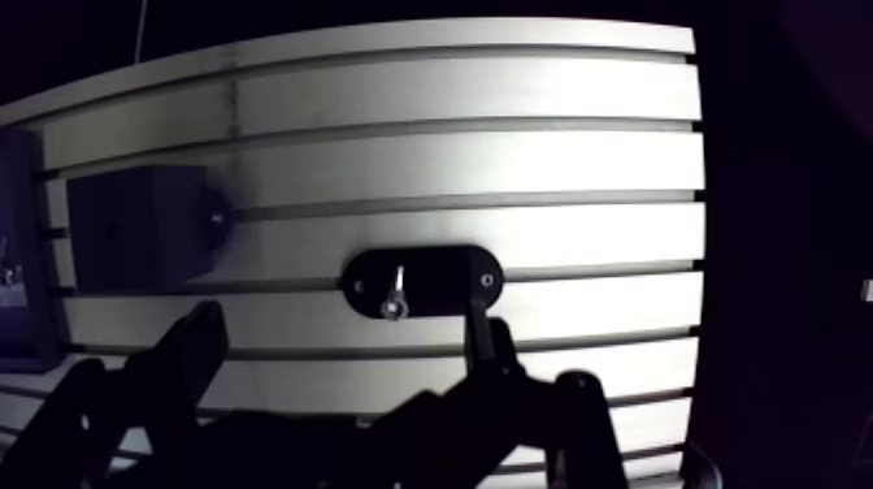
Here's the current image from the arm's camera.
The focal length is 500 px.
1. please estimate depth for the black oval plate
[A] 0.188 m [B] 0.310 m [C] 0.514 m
[B] 0.310 m
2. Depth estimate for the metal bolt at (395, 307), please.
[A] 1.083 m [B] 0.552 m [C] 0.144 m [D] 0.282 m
[D] 0.282 m
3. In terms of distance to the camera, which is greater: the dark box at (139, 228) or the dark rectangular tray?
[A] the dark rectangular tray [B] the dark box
[A] the dark rectangular tray
